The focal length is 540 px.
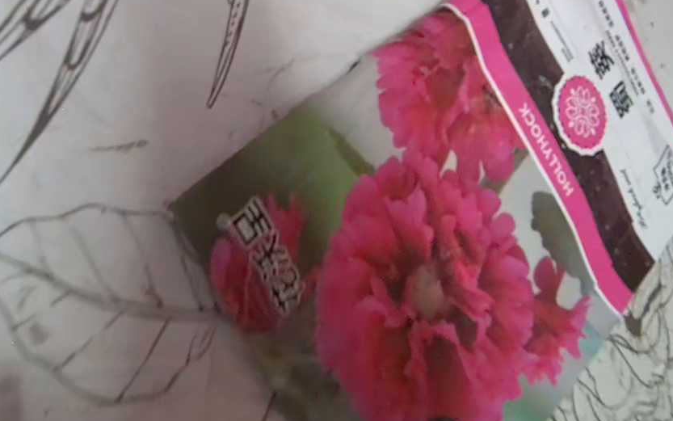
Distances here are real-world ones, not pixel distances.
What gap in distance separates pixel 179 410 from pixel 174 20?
8.6 centimetres

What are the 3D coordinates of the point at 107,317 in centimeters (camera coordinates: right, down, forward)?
(-5.1, 2.2, 11.5)

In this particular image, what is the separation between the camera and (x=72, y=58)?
0.365ft

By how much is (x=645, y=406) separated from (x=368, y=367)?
11.1 centimetres

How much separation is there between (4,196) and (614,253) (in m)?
0.19

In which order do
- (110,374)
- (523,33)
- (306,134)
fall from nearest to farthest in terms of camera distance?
1. (110,374)
2. (306,134)
3. (523,33)

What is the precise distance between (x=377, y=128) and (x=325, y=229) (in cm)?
3.0

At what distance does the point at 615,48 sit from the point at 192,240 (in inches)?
6.42

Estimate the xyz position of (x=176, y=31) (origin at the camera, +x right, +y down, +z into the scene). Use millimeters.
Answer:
(-39, -41, 126)

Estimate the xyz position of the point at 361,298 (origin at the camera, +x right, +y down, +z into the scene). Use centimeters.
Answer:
(0.4, 2.1, 15.0)

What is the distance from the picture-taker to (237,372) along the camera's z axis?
132mm

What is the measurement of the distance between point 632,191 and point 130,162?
0.554 ft

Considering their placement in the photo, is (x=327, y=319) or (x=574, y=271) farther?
(x=574, y=271)

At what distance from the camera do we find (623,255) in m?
0.21

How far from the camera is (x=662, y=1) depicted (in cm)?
23.9

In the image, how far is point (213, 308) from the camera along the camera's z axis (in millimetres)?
129

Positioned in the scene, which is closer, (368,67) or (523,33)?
(368,67)

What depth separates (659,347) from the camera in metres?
0.22

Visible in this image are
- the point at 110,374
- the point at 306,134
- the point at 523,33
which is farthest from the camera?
the point at 523,33

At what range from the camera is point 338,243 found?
0.15 m

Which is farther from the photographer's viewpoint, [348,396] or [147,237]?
[348,396]

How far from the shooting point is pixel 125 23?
0.388ft

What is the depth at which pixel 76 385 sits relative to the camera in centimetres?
11.1
